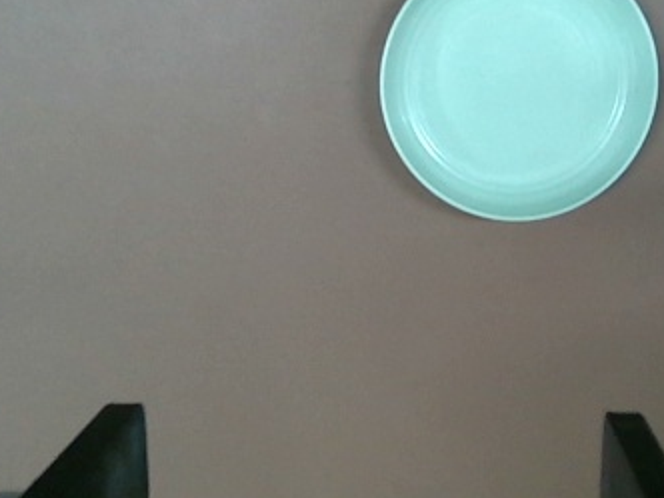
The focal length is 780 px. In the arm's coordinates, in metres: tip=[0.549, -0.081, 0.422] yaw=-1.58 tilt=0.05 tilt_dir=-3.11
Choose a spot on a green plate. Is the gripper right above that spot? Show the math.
Green plate: at (519, 83)
Where the gripper would land: (409, 165)
Offset right in the picture ≈ 0.082 m
Offset up in the picture ≈ 0.058 m
Picture right, in the arm's axes = (cos(yaw), sin(yaw)) = (cos(-1.58), sin(-1.58)) = (-0.009, -1.000)
Picture up, in the arm's axes = (-sin(yaw), cos(yaw)) = (1.000, -0.009)
Move = offset right * picture right + offset up * picture up = 0.082 * (-0.009, -1.000) + 0.058 * (1.000, -0.009) = (0.057, -0.083) m
Goal = tip + move = (0.549, -0.081) + (0.057, -0.083) = (0.606, -0.164) m
Length of the move = sqrt(0.057^2 + (-0.083)^2) = 0.101 m
Lined up (within 0.02 m)? 0.101 >= 0.02, so no
